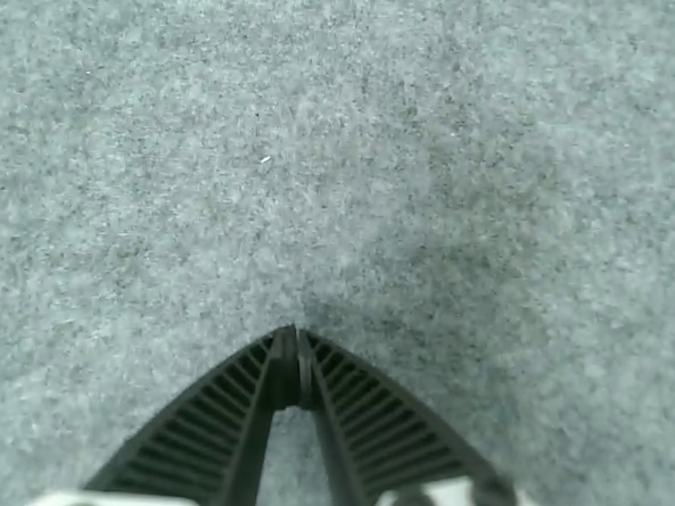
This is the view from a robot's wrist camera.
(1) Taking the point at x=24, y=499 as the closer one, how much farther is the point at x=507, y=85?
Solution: about 5.1 centimetres
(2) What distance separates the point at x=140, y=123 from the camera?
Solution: about 17.3 centimetres
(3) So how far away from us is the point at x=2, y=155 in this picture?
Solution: about 16.6 centimetres
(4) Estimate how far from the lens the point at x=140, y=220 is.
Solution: about 16.3 centimetres
